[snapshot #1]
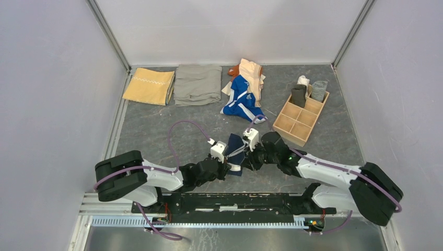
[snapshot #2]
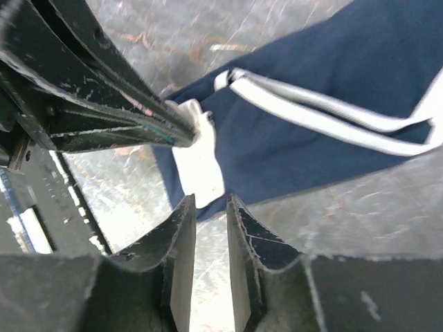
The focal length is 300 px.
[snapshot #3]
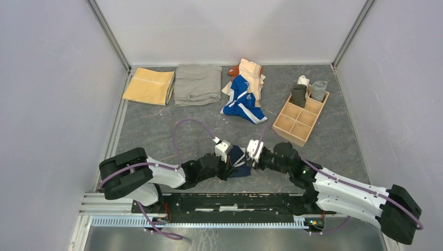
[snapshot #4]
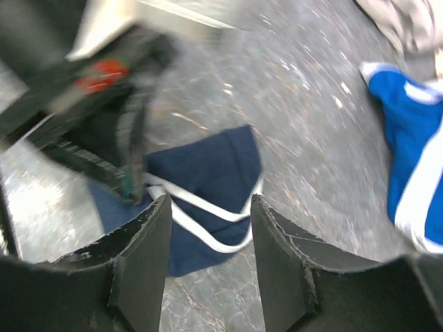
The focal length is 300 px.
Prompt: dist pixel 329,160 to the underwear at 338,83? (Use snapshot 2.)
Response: 0.045 m

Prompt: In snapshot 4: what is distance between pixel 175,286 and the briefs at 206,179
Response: 0.090 m

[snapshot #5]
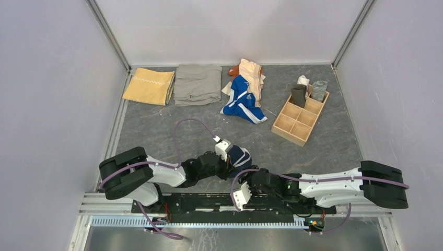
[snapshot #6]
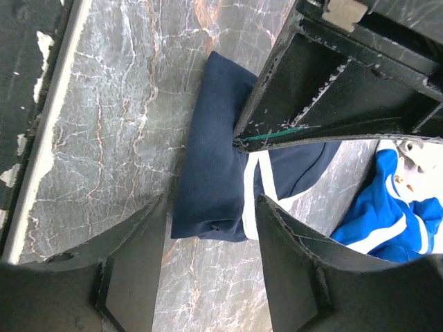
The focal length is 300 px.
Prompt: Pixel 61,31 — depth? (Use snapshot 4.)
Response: 0.134 m

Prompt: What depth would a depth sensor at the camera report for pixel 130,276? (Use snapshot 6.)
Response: 0.083 m

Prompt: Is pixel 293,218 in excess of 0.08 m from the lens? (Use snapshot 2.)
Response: Yep

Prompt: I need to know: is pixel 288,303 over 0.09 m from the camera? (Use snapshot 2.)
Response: Nope

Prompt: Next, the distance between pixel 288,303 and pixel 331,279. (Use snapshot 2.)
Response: 0.010 m

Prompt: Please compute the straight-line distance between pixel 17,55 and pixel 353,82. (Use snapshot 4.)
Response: 0.333 m

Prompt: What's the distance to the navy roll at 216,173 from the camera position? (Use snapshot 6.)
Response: 0.157 m

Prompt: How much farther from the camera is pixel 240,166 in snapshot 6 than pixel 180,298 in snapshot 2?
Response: 0.095 m

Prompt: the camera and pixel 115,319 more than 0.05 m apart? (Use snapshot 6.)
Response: Yep

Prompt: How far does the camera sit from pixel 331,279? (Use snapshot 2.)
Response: 0.033 m

